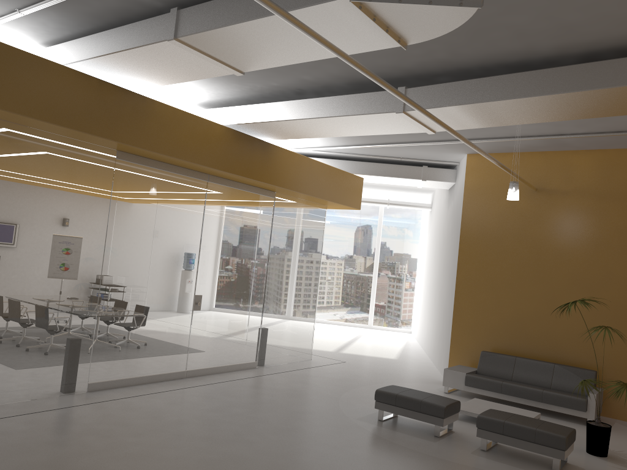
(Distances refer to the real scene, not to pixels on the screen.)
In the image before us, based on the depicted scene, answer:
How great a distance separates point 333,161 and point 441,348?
186 inches

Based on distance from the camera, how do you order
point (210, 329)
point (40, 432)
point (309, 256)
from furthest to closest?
point (309, 256) → point (210, 329) → point (40, 432)

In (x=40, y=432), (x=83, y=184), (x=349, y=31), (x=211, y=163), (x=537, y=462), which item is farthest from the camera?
(x=211, y=163)

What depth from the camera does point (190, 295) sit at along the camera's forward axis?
340 inches

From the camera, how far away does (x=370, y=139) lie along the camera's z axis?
10440 mm

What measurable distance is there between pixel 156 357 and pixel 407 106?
5123 mm

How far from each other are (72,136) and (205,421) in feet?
12.7

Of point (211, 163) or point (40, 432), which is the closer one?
point (40, 432)

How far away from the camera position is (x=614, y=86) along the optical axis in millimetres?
5416

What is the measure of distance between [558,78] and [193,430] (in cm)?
554

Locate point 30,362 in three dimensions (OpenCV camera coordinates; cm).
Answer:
(-344, 156, 661)

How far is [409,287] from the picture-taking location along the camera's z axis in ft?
61.3

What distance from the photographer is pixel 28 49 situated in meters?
7.14

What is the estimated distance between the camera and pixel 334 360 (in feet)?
38.2

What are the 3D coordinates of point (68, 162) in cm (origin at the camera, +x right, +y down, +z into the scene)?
(-310, -92, 687)

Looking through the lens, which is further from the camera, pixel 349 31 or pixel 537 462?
pixel 537 462

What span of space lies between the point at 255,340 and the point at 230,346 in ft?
2.08

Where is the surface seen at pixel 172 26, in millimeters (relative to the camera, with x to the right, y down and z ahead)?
(-1412, -2093, 5434)

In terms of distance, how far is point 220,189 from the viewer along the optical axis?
9.06 meters

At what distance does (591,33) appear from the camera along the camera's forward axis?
5.25 meters

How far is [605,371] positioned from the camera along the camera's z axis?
29.6 feet

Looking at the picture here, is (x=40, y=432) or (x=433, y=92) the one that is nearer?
(x=40, y=432)

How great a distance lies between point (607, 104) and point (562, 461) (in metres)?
4.10
